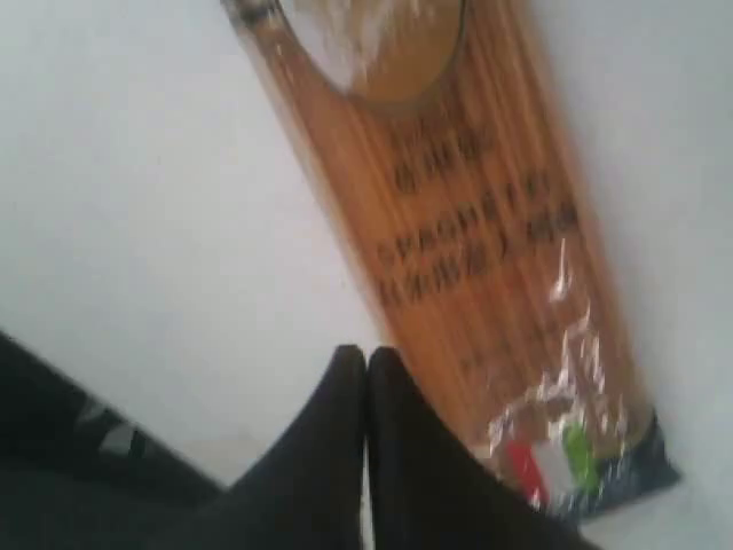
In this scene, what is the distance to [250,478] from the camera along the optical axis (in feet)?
0.24

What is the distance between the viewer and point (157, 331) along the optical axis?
0.25 meters

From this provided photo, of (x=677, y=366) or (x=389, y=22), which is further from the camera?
(x=677, y=366)

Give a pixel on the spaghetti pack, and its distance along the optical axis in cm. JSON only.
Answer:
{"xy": [481, 229], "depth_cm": 19.6}

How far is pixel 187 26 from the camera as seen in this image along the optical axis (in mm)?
201

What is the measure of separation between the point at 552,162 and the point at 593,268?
0.159 ft

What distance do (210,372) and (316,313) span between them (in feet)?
0.19

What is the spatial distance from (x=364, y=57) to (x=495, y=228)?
0.240 feet

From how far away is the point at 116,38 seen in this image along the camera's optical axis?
0.20 meters

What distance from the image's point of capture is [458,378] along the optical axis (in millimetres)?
224

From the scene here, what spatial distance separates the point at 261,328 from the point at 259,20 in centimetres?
12.7

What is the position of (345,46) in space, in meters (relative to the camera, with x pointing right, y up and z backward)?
(-0.006, 0.060, -0.166)

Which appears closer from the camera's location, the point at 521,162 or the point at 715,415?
the point at 521,162

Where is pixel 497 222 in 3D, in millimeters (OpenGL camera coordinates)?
(46, 10, -195)

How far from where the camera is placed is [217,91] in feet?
0.68

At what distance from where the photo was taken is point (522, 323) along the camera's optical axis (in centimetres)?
21.4

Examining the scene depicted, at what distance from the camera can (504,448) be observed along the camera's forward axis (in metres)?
0.24
